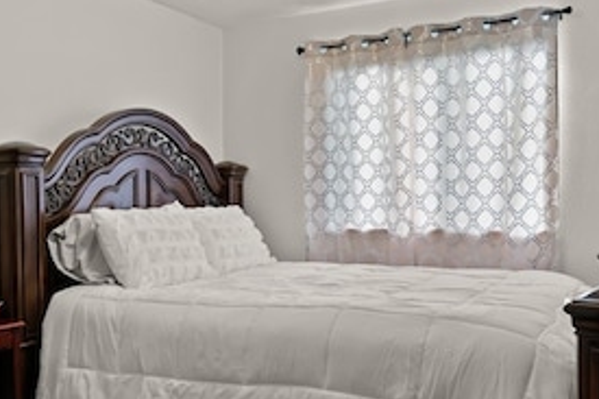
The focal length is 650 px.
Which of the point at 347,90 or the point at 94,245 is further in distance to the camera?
the point at 347,90

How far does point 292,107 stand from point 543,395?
9.72ft

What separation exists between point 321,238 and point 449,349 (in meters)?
2.30

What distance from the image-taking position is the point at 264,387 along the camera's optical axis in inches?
85.4

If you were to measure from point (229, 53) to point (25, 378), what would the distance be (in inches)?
106

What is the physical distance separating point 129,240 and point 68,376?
65 cm

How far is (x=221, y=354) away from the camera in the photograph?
2.26 meters

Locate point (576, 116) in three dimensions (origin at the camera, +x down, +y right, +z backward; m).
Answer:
(-0.43, 1.45, -3.47)

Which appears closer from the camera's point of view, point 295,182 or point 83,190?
point 83,190

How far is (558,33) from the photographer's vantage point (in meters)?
3.53

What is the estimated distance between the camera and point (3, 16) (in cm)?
308

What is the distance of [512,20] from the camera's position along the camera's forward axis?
3.57 metres

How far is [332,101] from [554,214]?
1.49 meters

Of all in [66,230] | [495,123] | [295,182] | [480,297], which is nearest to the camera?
[480,297]

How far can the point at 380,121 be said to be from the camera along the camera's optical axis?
13.0ft

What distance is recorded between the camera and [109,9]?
3704mm

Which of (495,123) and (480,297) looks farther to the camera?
(495,123)

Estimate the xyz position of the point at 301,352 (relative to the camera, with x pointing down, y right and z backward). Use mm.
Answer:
(499, 6, -2111)

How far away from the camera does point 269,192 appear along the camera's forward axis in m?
4.41

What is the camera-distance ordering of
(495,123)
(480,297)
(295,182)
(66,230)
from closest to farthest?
(480,297)
(66,230)
(495,123)
(295,182)

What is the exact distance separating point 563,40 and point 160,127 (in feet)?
7.46

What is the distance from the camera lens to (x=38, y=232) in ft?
9.41

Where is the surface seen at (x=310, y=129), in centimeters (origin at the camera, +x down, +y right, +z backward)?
(-44, 7, -417)
